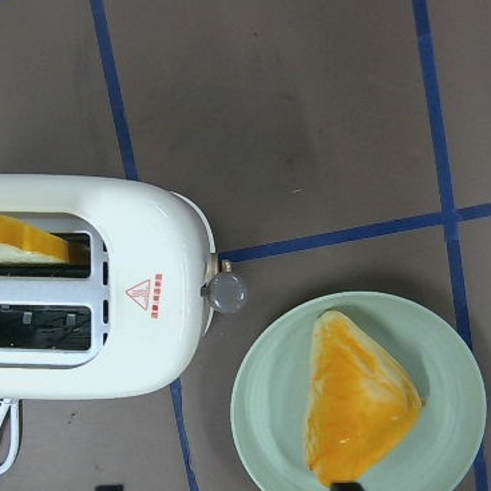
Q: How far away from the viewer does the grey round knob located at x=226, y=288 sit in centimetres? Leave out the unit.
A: 36.2
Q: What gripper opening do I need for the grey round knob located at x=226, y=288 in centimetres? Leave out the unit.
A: 2.3
